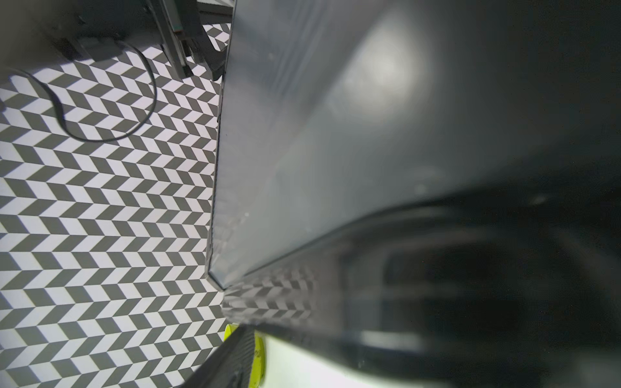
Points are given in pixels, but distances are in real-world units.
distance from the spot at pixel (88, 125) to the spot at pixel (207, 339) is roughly 0.451 m
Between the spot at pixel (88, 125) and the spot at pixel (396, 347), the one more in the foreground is the spot at pixel (396, 347).
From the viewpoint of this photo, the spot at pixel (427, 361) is 0.070 m away.
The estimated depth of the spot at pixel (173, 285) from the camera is 0.434 m.
